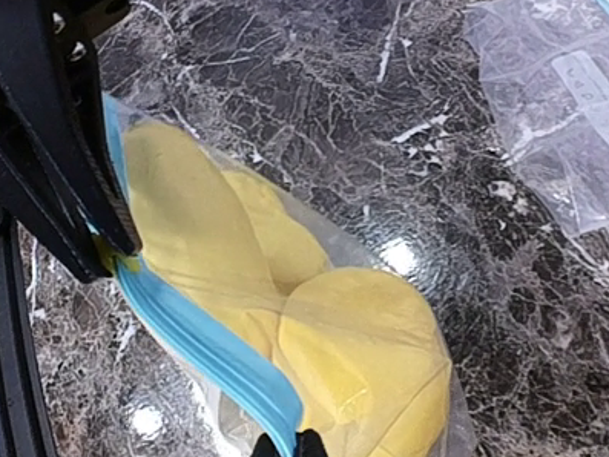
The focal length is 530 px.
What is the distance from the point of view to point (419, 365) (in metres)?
0.17

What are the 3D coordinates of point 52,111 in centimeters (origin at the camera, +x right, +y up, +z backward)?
(-5.7, 2.6, -10.8)

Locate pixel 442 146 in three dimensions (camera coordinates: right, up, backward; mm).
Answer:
(86, 50, -316)

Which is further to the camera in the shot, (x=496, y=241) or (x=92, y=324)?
(x=92, y=324)

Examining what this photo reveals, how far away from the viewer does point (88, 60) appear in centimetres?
14.6

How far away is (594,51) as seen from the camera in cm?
30.6

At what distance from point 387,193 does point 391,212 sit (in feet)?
0.04

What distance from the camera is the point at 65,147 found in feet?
0.37

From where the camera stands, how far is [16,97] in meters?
0.10

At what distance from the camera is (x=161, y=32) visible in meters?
0.49

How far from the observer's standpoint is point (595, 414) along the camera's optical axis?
217 mm

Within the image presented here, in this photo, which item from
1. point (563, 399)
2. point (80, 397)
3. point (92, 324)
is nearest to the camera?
point (563, 399)

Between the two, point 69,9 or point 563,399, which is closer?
point 69,9

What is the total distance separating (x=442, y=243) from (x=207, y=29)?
307 millimetres

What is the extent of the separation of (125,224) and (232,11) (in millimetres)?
392

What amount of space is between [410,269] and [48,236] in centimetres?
20.9

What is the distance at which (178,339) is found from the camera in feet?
0.38

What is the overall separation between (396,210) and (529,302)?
0.314 feet

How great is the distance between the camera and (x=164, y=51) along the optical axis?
468 millimetres

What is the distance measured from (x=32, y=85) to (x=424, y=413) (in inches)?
5.77

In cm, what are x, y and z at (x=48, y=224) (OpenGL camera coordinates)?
(-6.2, 0.0, -11.8)

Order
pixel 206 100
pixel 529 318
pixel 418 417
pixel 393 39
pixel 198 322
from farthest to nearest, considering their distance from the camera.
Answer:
pixel 206 100, pixel 393 39, pixel 529 318, pixel 418 417, pixel 198 322
